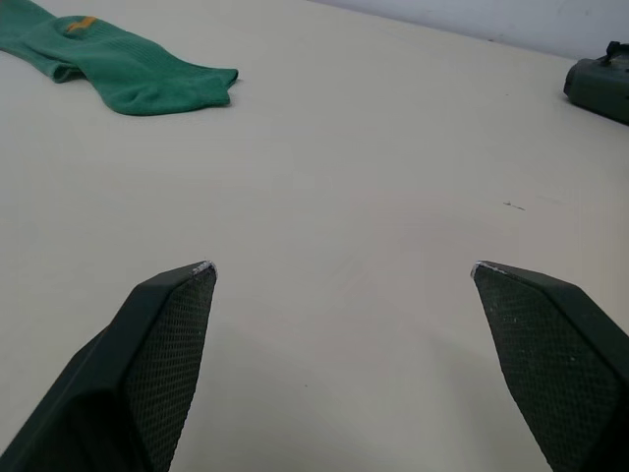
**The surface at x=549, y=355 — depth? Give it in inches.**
2.8 in

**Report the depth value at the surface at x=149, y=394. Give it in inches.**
2.4 in

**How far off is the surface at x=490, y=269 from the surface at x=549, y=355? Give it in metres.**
0.027 m

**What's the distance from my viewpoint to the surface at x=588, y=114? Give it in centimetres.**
33.2 cm

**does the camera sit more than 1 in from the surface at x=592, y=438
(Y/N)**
Y

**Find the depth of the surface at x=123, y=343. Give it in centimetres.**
6.0 cm

